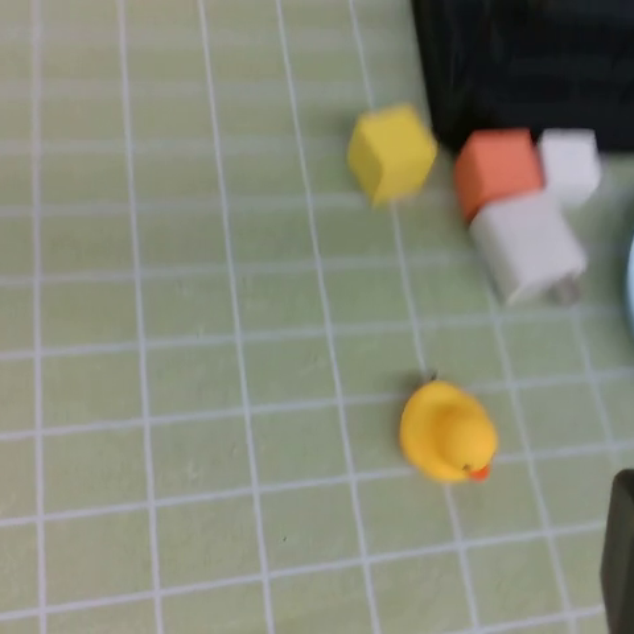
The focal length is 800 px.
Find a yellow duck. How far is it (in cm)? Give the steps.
Location: (449, 436)
Edge pixels: (449, 383), (449, 481)
Span in pixels = 481 − 383 = 98 px
Physical span ≈ 4.8 cm
Distance from the camera = focal length × physical span ÷ span in pixels = 800 × 4.8 ÷ 98 = 39.2 cm
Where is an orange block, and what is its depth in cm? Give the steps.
Location: (495, 165)
Edge pixels: (454, 182), (537, 157)
Span in pixels = √((537 − 454)² + (182 − 157)²) = 87 px
Physical span ≈ 4.8 cm
Distance from the camera = focal length × physical span ÷ span in pixels = 800 × 4.8 ÷ 87 = 44.1 cm
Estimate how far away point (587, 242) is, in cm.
47.9
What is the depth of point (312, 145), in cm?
47.1
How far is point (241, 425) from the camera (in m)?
0.39
